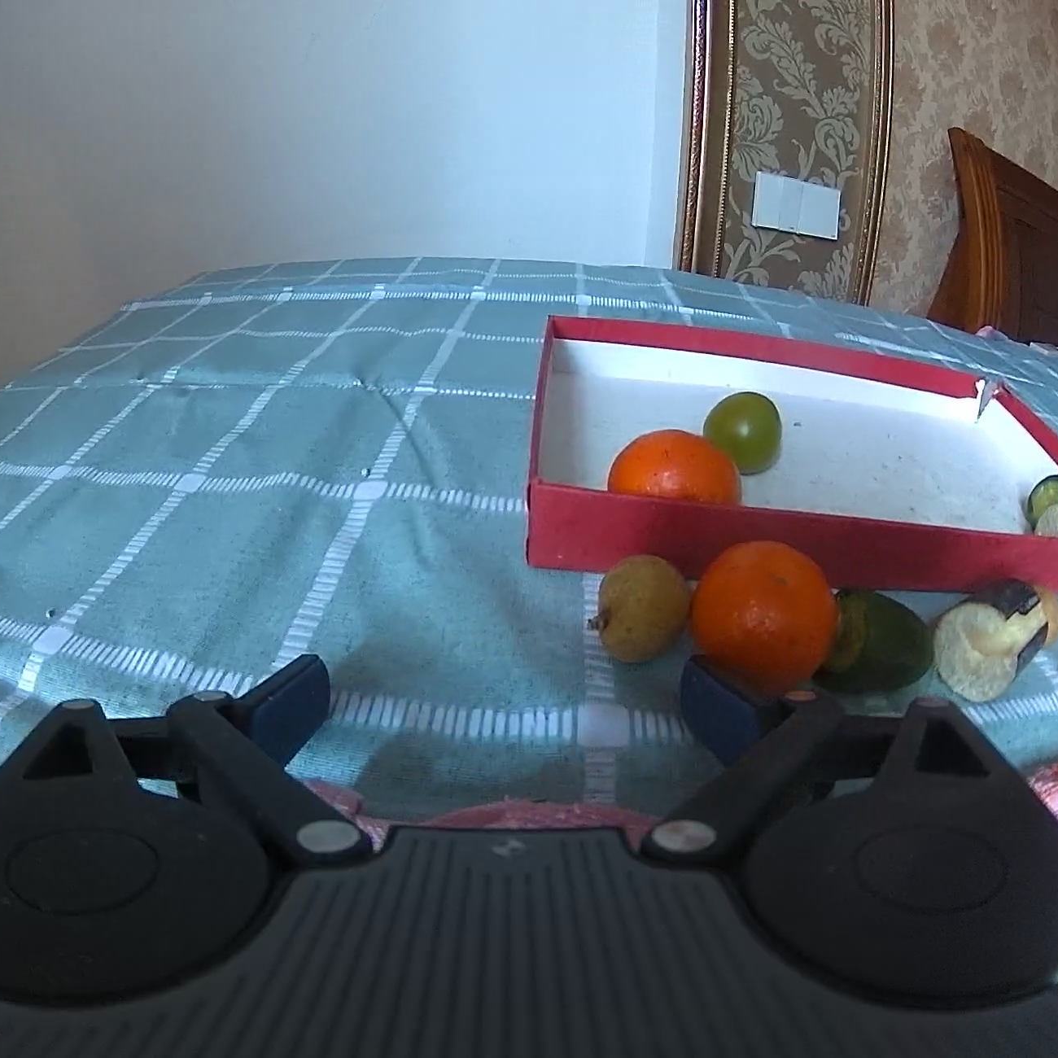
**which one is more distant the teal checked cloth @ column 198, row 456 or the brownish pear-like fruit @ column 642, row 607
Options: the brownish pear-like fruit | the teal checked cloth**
the teal checked cloth

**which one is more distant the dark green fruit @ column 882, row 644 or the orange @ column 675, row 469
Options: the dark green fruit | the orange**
the orange

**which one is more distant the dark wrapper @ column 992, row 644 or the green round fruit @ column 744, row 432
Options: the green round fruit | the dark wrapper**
the green round fruit

